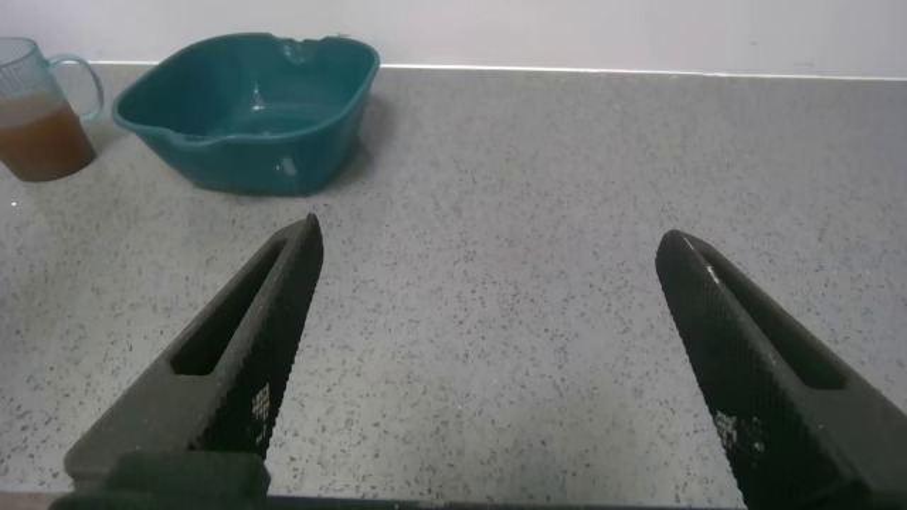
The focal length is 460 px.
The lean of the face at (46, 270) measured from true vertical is 90°.
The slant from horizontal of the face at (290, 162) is 70°.
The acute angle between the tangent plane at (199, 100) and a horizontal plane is 75°.
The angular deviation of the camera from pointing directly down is 45°.
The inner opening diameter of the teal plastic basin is 213 millimeters.
